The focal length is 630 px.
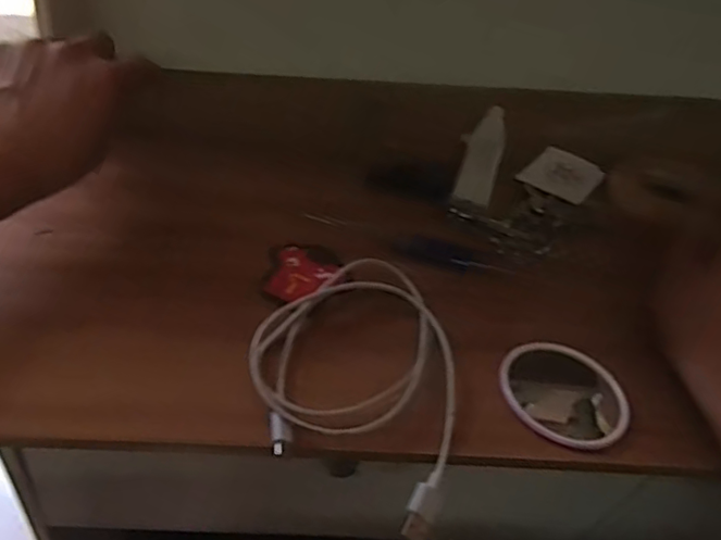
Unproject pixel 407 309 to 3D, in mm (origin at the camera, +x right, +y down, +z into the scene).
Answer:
(25, 23, 388)

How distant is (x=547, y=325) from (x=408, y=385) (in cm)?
10.4

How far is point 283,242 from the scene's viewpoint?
415 millimetres

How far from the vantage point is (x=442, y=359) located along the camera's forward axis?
1.193ft

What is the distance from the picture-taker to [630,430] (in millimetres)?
366

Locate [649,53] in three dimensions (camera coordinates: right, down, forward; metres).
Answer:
(0.311, -0.242, 0.780)

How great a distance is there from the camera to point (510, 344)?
38.9 centimetres

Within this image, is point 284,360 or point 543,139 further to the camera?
point 543,139

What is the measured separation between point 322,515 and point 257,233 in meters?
0.199

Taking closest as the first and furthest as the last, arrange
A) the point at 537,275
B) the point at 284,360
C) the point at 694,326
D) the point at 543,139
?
1. the point at 284,360
2. the point at 694,326
3. the point at 537,275
4. the point at 543,139

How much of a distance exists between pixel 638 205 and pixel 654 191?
1.9 cm

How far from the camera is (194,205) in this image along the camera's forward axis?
406mm

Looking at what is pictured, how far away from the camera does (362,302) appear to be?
385 mm

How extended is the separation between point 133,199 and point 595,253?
0.979ft

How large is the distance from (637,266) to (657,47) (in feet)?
1.483

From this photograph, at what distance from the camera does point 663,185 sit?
0.512 metres

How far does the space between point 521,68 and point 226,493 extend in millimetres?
633

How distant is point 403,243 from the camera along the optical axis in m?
0.434

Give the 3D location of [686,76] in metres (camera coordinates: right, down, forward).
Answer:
(0.345, -0.212, 0.773)

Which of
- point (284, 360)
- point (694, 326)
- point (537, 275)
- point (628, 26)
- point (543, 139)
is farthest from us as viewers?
point (628, 26)

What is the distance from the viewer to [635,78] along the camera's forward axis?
79.3 centimetres

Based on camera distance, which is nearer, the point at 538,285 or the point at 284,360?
the point at 284,360

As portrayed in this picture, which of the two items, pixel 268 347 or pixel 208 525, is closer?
pixel 268 347
